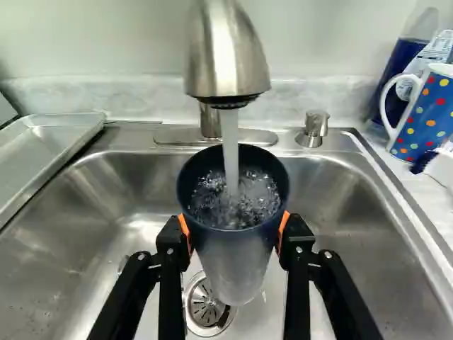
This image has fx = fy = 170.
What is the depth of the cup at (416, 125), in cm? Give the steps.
True span ≈ 13.5 cm
Edge pixels: (416, 76), (416, 159)
Apparent span = 159 - 76 = 83 px
Distance from the camera = focal length × true span / apparent span = 170 × 13.5 / 83 = 27.7 cm
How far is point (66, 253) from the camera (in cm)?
30.5
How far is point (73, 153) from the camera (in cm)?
31.1
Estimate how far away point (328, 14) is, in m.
0.29
